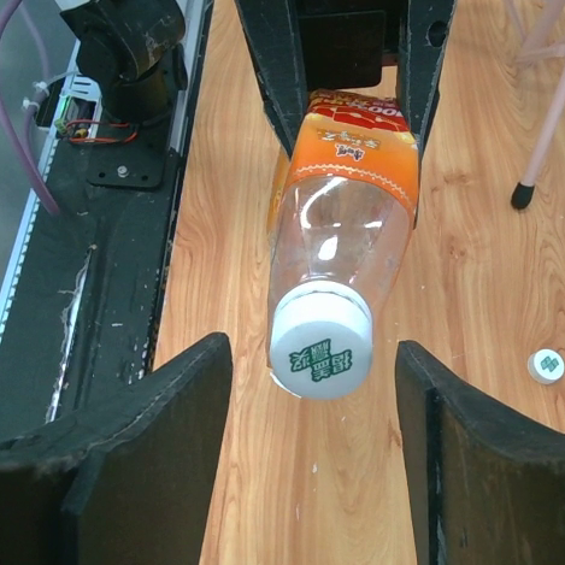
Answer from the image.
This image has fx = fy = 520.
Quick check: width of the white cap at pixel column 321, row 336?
approximately 2.8 cm

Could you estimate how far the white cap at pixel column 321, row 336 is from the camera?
approximately 14.1 cm

